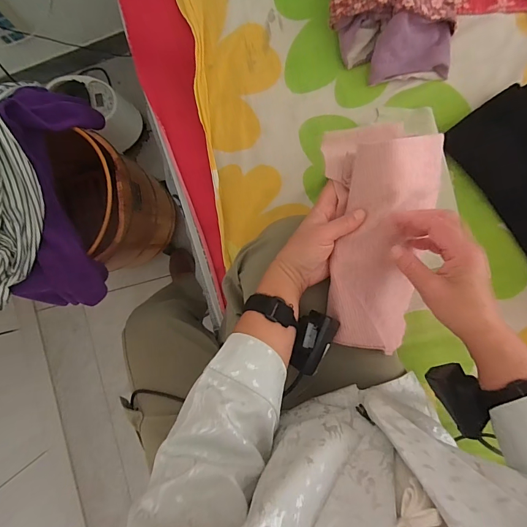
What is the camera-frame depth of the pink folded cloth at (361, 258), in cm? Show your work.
Edges: (381, 124), (391, 353)
Real size parallel to the image plane ~ 26.3 cm
Size in the image = sqrt((391 - 381)**2 + (353 - 124)**2) = 229 px
Focal length ~ 350 px
Depth = focal length * real size / size in the image = 350 * 26.3 / 229 = 40.2 cm
